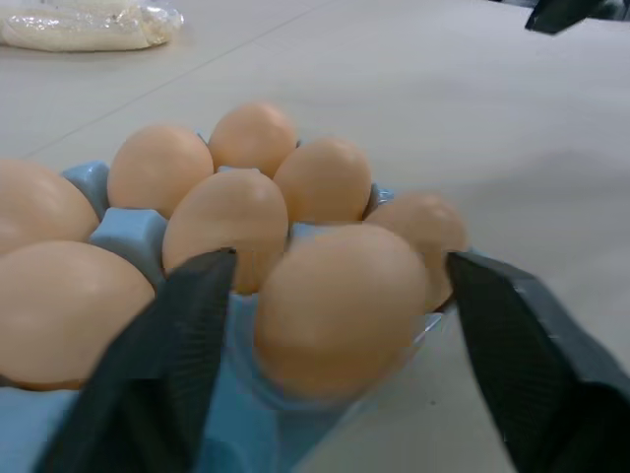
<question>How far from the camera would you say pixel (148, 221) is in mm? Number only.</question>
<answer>146</answer>
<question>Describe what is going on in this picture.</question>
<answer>A dark two-fingered gripper is positioned around a brown egg near the corner of a blue tray. More brown eggs sit in the tray, which rests on a pale surface. Something pale in clear wrapping lies in the background.</answer>
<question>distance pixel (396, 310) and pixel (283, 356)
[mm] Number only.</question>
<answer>27</answer>
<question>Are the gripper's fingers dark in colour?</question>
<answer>Yes, the gripper's fingers are dark.</answer>
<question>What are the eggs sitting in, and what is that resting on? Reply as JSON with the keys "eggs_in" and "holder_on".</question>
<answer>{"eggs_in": "blue tray", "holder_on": "pale tabletop"}</answer>
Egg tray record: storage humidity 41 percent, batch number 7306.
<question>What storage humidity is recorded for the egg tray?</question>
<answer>The recorded storage humidity for the egg tray is 41 percent.</answer>
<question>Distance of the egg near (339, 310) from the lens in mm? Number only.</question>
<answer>86</answer>
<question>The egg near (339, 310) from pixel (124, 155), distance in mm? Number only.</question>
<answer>128</answer>
